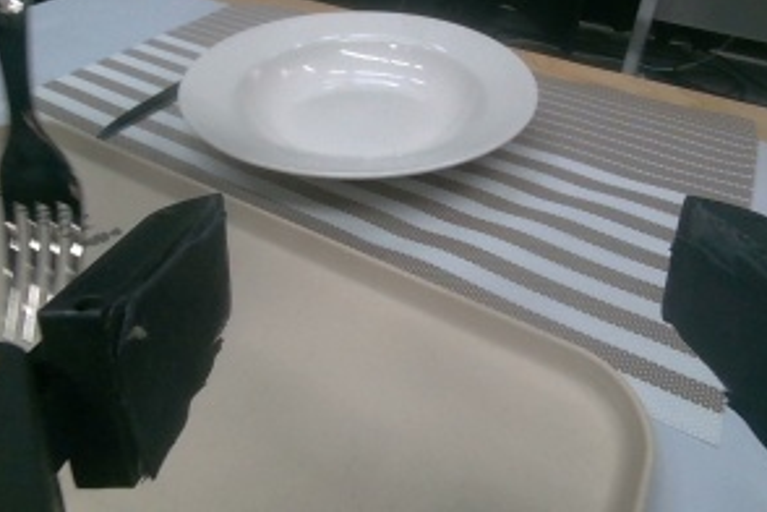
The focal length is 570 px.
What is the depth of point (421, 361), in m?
0.22
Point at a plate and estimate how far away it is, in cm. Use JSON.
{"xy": [356, 95], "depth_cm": 38.5}
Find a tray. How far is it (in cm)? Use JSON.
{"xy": [390, 400], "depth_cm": 21.0}
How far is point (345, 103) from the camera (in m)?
0.38
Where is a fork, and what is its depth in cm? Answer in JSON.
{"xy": [40, 186], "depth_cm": 16.6}
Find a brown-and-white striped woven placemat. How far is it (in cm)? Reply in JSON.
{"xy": [536, 228], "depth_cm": 28.9}
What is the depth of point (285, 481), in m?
0.19
